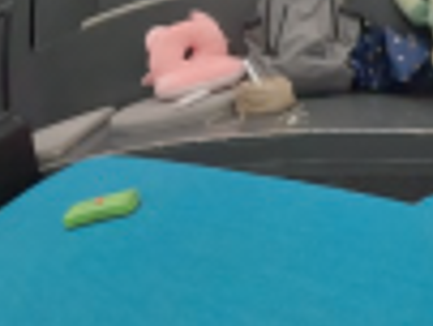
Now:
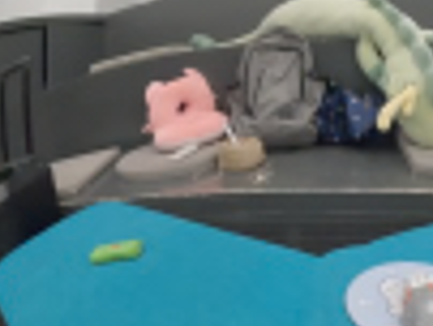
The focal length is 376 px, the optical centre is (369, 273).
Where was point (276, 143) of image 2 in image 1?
[305, 87]
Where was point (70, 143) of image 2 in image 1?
[58, 107]
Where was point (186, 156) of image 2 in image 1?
[196, 101]
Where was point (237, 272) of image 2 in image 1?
[296, 225]
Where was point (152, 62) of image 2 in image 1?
[153, 7]
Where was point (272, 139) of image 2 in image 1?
[301, 81]
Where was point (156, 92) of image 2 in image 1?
[158, 36]
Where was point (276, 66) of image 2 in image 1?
[303, 1]
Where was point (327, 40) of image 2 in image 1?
out of view
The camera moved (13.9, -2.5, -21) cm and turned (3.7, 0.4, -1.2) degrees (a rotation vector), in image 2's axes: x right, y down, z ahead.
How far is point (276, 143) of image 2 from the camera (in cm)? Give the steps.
Match in image 1: (305, 87)
Lens distortion: too large to triangulate
Estimated depth ≈ 120.6 cm
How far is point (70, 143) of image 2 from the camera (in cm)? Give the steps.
Match in image 1: (58, 107)
Lens distortion: too large to triangulate
Estimated depth ≈ 121.8 cm
